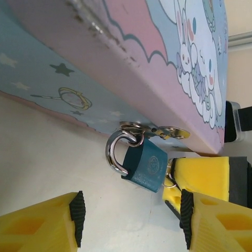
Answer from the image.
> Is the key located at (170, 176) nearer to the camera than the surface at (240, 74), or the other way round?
The key located at (170, 176)
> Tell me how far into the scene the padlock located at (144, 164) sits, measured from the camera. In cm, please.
10.8 centimeters
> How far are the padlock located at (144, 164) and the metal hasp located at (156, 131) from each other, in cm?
1.9 centimeters
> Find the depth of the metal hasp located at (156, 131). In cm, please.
10.3 centimeters
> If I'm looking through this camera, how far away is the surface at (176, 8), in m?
0.082 meters
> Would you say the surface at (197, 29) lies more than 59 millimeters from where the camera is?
Yes
